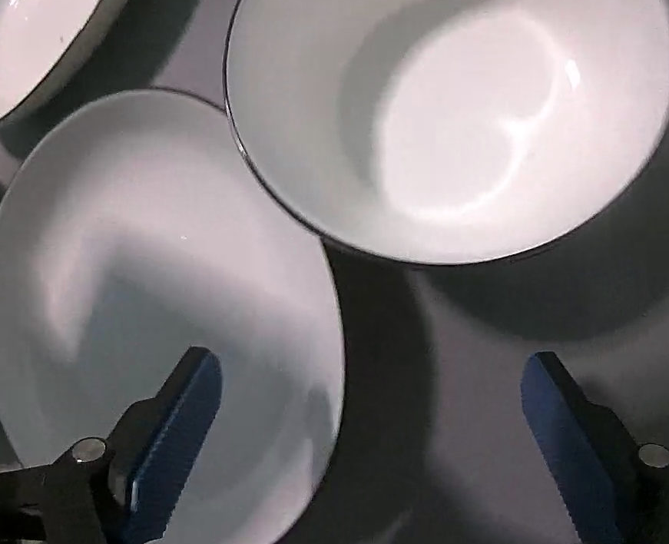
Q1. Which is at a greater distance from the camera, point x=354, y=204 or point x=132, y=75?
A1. point x=132, y=75

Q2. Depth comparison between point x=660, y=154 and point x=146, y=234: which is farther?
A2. point x=146, y=234

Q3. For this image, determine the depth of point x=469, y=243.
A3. 13.6 cm

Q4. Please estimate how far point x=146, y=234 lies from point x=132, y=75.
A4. 7.9 cm

